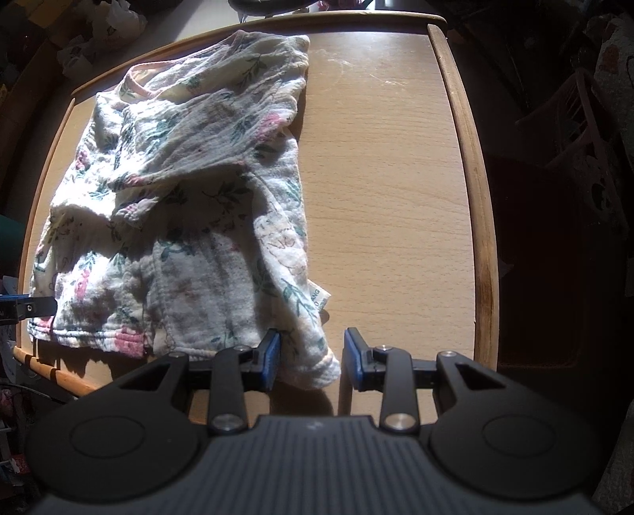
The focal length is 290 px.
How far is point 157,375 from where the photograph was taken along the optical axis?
7.7 cm

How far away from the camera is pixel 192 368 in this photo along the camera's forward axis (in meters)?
0.09

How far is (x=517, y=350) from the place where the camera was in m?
0.51

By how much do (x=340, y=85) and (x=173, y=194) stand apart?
15.5 centimetres

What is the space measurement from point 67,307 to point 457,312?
11.43 inches

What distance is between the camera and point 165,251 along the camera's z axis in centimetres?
17.9

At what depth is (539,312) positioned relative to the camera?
1.609 ft

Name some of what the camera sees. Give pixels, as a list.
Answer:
- small care label [319, 298]
- stool [269, 3]

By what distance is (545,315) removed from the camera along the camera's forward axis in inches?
18.43

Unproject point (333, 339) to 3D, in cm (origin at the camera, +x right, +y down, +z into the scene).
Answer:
(1.2, 4.6, 17.6)

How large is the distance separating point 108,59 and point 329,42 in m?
1.74

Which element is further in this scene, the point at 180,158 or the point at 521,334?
the point at 521,334

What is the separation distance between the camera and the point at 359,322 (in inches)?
6.91

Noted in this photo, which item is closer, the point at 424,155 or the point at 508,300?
the point at 424,155

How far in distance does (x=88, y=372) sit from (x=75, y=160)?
8.29 inches

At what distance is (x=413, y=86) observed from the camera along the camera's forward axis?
0.649 feet

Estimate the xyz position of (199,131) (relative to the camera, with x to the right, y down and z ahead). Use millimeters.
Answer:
(-85, -100, 194)

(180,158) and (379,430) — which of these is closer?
(379,430)
